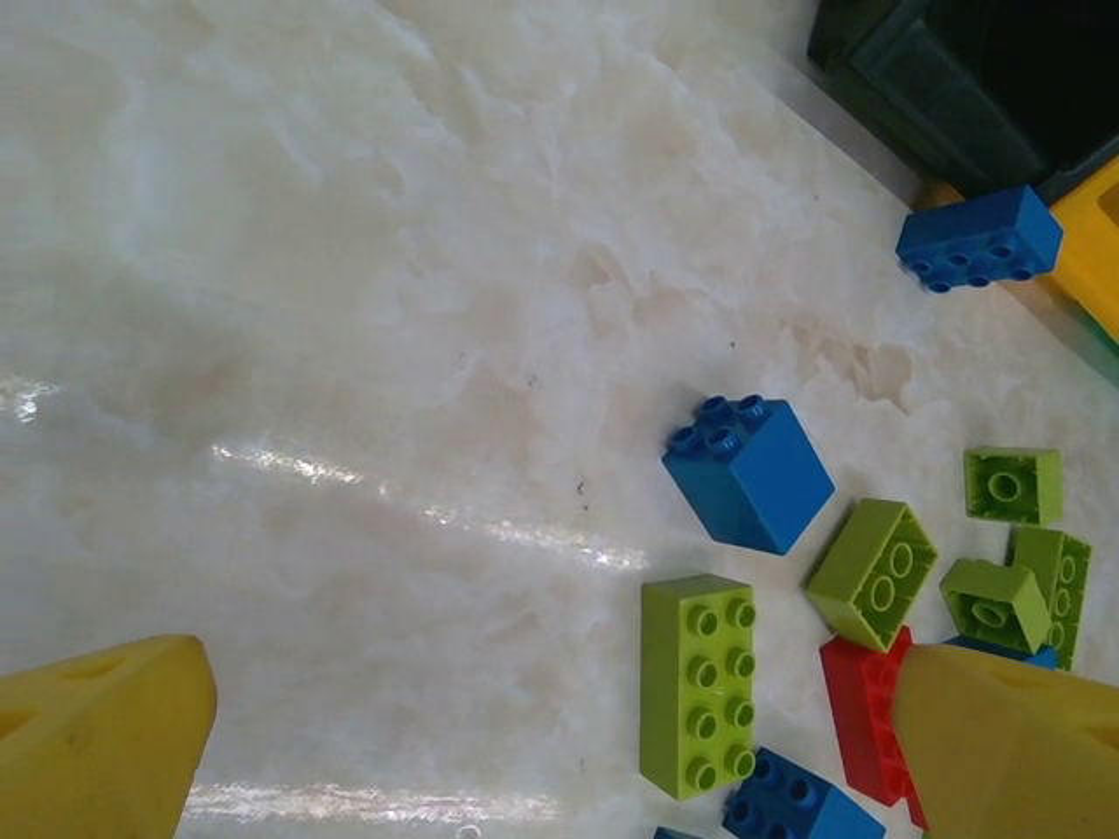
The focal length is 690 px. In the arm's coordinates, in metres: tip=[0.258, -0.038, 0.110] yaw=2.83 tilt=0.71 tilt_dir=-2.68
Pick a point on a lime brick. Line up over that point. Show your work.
Lime brick: at (696, 619)
Spot straight below the gripper: (351, 563)
Gap right in the picture ~ 0.097 m
Gap up in the picture ~ -0.022 m
Picture right, in the arm's axes = (cos(yaw), sin(yaw)) = (cos(2.83), sin(2.83)) = (-0.952, 0.307)
Picture up, in the arm's axes = (-sin(yaw), cos(yaw)) = (-0.307, -0.952)
Move = gap right * picture right + gap up * picture up = 0.097 * (-0.952, 0.307) + (-0.022) * (-0.307, -0.952) = (-0.086, 0.051) m
Goal = tip + move = (0.258, -0.038) + (-0.086, 0.051) = (0.172, 0.013) m
Distance to move = sqrt((-0.086)**2 + 0.051**2) = 0.100 m
Already lined up (within 0.02 m)? 0.100 >= 0.02, so no
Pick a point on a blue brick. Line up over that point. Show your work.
Blue brick: at (1004, 235)
Spot straight below the gripper: (351, 563)
Gap right in the picture ~ 0.227 m
Gap up in the picture ~ 0.110 m
Picture right, in the arm's axes = (cos(yaw), sin(yaw)) = (cos(2.83), sin(2.83)) = (-0.952, 0.307)
Picture up, in the arm's axes = (-sin(yaw), cos(yaw)) = (-0.307, -0.952)
Move = gap right * picture right + gap up * picture up = 0.227 * (-0.952, 0.307) + 0.110 * (-0.307, -0.952) = (-0.250, -0.035) m
Goal = tip + move = (0.258, -0.038) + (-0.250, -0.035) = (0.008, -0.073) m
Distance to move = sqrt((-0.250)**2 + (-0.035)**2) = 0.252 m
Already lined up (within 0.02 m)? 0.252 >= 0.02, so no
